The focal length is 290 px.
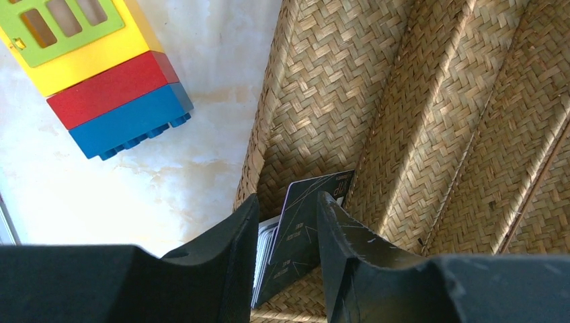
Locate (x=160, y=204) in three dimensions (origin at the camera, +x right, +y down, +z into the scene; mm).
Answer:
(-96, 32, 215)

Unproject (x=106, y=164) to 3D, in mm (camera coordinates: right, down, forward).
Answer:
(-128, 2, 202)

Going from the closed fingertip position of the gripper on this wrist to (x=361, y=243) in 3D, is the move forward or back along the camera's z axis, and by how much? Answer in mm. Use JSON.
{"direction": "back", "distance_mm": 65}

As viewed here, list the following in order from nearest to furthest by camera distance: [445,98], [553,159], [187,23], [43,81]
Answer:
[43,81] → [187,23] → [445,98] → [553,159]

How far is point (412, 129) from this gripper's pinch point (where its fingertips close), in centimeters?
8.0

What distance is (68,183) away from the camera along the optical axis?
0.202 meters

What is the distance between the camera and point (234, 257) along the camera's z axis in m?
0.078

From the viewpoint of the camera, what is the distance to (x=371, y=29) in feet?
0.647

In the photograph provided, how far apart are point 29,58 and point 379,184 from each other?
0.684 feet

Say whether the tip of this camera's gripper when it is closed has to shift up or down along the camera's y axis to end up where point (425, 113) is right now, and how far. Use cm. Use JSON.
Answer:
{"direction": "up", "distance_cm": 4.5}

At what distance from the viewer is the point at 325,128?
214 mm

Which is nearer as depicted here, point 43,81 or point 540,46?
point 43,81

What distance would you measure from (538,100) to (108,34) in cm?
25.9

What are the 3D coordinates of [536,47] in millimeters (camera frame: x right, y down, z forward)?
(166, -77, 194)

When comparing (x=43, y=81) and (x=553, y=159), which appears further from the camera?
(x=553, y=159)

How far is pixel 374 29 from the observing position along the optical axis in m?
0.197

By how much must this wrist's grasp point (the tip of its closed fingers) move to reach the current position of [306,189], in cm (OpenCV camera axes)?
(1.0, -0.3, 2.4)

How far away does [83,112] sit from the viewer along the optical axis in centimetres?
16.1

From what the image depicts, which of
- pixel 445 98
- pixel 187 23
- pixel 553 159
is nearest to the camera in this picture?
pixel 187 23

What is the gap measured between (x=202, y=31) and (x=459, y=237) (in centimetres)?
23.7

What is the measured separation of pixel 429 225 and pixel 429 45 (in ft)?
0.510

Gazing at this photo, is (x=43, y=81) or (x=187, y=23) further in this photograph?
(x=187, y=23)

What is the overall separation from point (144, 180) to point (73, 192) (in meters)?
0.050

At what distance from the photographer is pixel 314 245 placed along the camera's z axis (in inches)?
8.38

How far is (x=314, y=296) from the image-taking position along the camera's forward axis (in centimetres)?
20.9

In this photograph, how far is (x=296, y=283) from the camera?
0.217m

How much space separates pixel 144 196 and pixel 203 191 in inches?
1.66
